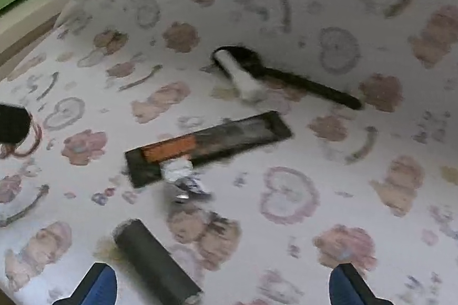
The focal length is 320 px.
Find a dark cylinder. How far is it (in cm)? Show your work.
Pixel: (156, 268)
Edge pixels: (140, 279), (170, 254)
Size in the image = √((170 - 140)² + (279 - 254)²) = 39 px
Actual size ≈ 1.8 cm
Distance from the camera = focal length × actual size / size in the image = 320 × 1.8 / 39 = 14.8 cm
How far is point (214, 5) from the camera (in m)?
0.224
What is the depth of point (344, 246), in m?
0.154
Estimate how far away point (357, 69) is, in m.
0.209
